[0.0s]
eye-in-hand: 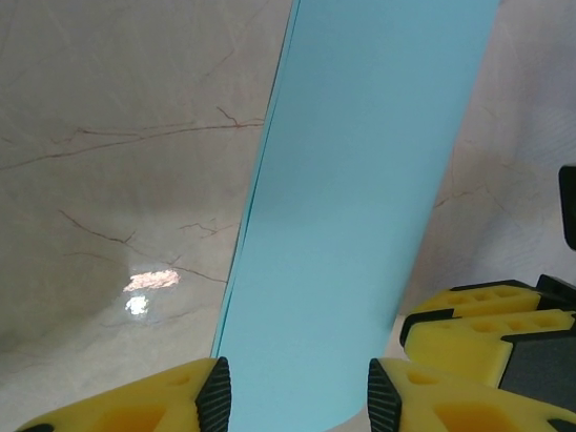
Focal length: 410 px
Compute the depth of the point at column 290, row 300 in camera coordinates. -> 5.7 in.
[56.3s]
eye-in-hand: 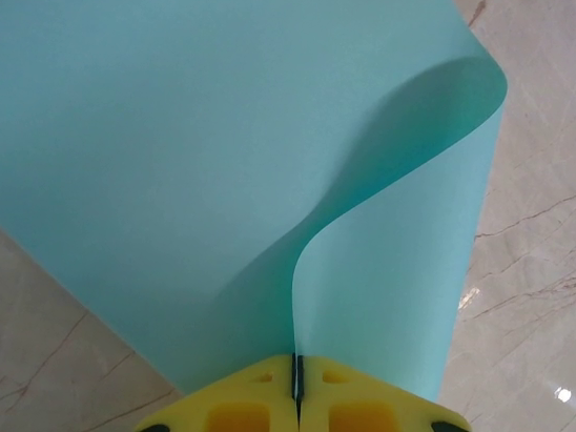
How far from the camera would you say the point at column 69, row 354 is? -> 3.0 in.
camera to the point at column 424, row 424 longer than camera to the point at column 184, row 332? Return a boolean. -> False
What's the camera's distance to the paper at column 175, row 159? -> 3.1 in.
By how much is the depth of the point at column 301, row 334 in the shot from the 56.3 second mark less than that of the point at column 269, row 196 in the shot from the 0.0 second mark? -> 1.1 in.
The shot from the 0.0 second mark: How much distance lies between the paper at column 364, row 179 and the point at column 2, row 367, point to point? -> 4.6 in.
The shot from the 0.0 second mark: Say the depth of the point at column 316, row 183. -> 5.2 in.
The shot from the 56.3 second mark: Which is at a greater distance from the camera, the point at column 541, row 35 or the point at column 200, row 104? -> The point at column 541, row 35.
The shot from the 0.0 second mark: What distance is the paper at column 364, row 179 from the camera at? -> 5.9 in.
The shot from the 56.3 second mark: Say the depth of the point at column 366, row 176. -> 3.7 in.
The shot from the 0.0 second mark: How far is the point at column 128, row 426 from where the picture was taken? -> 2.8 in.
